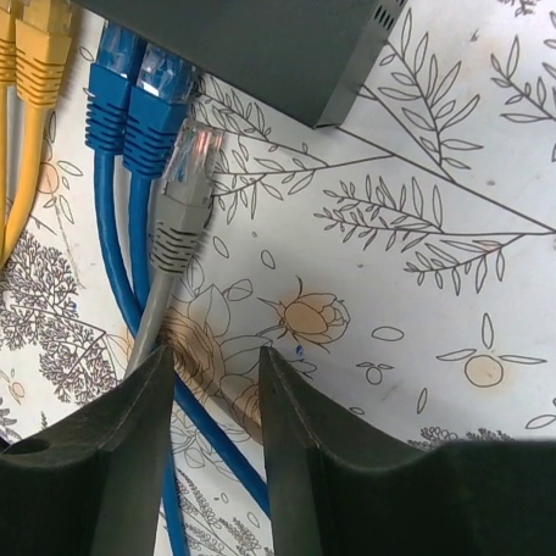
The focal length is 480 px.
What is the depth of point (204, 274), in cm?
15.2
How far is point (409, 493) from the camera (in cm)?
4.1
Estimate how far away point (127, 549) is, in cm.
8.0
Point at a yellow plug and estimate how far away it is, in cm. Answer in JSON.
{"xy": [44, 24], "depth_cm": 13.0}
